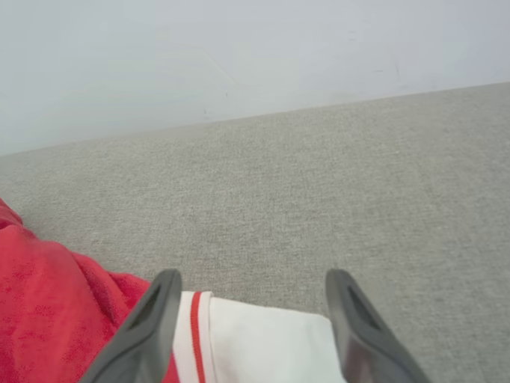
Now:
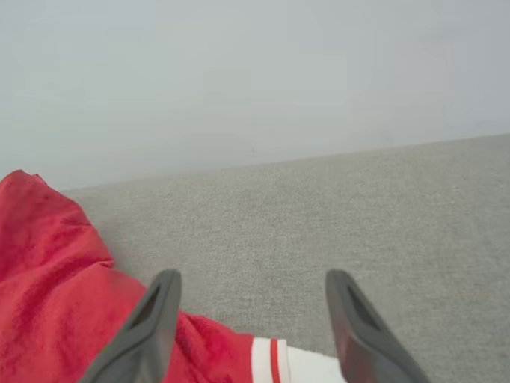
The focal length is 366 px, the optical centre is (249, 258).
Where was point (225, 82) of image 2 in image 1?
[170, 36]
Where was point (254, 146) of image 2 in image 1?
[205, 107]
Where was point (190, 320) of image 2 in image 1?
[112, 278]
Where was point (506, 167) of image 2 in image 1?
[453, 117]
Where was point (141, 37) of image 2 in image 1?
out of view
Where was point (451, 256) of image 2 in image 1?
[393, 204]
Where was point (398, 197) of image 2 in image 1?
[343, 149]
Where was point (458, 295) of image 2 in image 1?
[398, 242]
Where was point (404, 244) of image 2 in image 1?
[346, 194]
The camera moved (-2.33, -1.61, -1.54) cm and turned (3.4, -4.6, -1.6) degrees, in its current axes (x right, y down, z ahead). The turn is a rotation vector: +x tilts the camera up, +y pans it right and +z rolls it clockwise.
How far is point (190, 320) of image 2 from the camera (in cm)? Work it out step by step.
In image 1: (112, 278)
Lens distortion: small
With the camera's turn undone = (112, 278) rotated by (-3.4, 4.6, 1.6) degrees = (143, 296)
Shift in x = 143 − 190 = -47 px
Pixels from centre = 143 − 249 = -106 px
Depth = (focal length × move right − pixels from centre × move ahead) ÷ shift = (366 × (-2.33) − (-106) × (-1.54)) ÷ (-47) = (-852.78 − 163.24) ÷ (-47) = -1016.02 ÷ (-47) = 21.6 cm
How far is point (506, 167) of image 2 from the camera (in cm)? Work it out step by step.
In image 1: (453, 117)
Lens distortion: too large to triangulate
Depth ≈ 30.6 cm
